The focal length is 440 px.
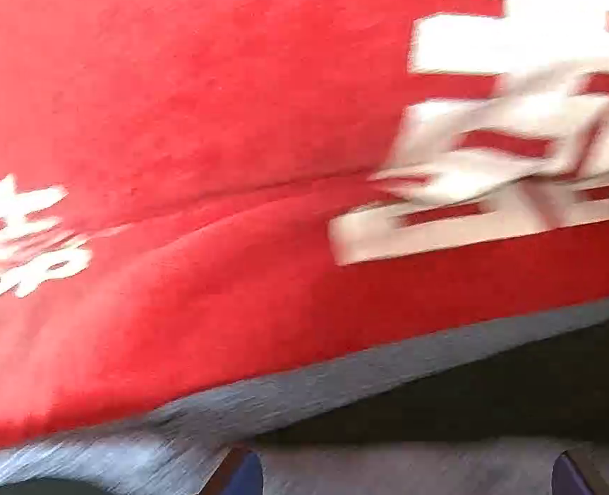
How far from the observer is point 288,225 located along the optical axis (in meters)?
0.285

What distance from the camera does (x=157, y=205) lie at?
0.260 metres

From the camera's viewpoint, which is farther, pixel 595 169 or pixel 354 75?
pixel 595 169

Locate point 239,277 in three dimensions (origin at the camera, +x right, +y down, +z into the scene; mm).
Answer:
(-42, 18, 281)

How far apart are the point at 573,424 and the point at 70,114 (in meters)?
0.342

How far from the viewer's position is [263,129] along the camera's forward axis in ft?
0.767

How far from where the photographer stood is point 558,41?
21.4 centimetres

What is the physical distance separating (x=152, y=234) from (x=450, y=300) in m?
0.208

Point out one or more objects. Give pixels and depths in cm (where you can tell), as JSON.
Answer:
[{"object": "red bedspread", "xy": [191, 102], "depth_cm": 21.5}, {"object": "grey patterned band", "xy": [403, 490]}]

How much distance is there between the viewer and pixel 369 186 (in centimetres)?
29.8

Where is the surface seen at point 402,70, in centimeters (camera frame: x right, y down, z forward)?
(4.8, -9.8, 22.2)

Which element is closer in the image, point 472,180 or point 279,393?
point 279,393

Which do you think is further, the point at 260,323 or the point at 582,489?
the point at 260,323

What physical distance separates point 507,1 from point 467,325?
0.641 feet

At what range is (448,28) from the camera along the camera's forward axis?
208mm

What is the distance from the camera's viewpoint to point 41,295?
1.015ft

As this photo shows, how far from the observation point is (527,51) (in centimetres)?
21.7

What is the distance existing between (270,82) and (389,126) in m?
0.075
